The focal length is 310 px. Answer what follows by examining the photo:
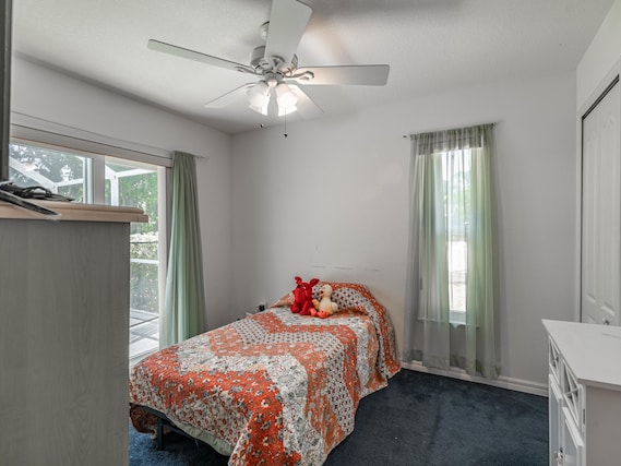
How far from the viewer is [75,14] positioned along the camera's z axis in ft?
5.66

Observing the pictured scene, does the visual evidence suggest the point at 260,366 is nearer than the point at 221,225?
Yes

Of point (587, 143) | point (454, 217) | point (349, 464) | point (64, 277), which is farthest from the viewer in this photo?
point (454, 217)

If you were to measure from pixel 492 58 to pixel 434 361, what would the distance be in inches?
97.9

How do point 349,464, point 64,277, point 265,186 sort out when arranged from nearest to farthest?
point 64,277, point 349,464, point 265,186

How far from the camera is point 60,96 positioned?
2.31 meters

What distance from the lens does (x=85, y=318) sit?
1.99ft

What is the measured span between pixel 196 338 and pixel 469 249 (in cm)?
232

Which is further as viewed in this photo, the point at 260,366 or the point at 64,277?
the point at 260,366

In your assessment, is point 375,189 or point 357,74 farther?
point 375,189

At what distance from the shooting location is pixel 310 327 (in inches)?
98.7

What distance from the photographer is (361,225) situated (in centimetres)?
319

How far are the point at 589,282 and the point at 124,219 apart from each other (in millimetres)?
2752

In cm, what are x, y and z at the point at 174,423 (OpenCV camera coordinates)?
(-77, 107, 172)

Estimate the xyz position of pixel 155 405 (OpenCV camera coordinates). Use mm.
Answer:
(-895, 995, 1765)

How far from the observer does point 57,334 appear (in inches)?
22.3

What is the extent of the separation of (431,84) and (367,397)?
2655 mm

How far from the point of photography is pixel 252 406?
1483 mm

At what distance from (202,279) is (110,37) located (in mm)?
2227

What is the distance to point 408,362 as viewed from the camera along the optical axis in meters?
2.94

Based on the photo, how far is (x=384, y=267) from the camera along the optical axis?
308cm

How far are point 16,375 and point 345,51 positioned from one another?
233 cm

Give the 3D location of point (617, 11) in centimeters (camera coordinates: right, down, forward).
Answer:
(163, -118, 166)
